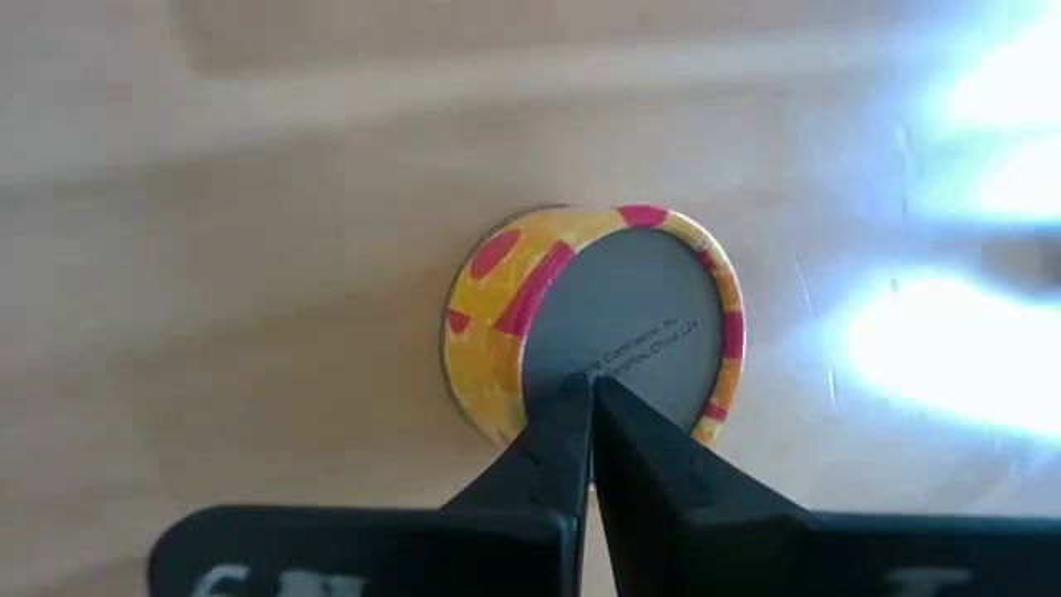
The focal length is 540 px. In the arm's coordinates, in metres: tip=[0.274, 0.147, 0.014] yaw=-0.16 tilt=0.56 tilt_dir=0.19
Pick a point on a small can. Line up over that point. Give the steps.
Small can: pixel (594, 291)
Where the gripper would land: (533, 372)
Error right in the picture ≈ 0.003 m
Error up in the picture ≈ 0.022 m
Picture right, in the arm's axes = (cos(yaw), sin(yaw)) = (cos(-0.16), sin(-0.16)) = (0.987, -0.159)
Picture up, in the arm's axes = (-sin(yaw), cos(yaw)) = (0.159, 0.987)
Move = error right * picture right + error up * picture up = 0.003 * (0.987, -0.159) + 0.022 * (0.159, 0.987) = (0.006, 0.021) m
Target = tip + move = (0.274, 0.147) + (0.006, 0.021) = (0.280, 0.168) m
Distance to move = sqrt(0.006^2 + 0.021^2) = 0.022 m
Lined up before the move (within 0.02 m)? 0.022 >= 0.02, so no
